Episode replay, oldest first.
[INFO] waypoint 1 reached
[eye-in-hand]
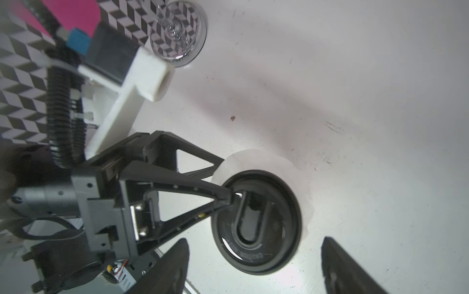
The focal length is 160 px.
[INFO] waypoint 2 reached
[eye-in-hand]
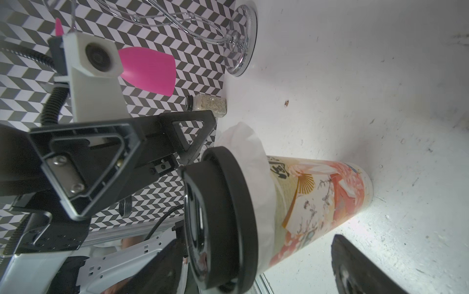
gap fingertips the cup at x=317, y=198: 6cm.
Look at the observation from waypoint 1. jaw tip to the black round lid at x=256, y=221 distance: 5cm.
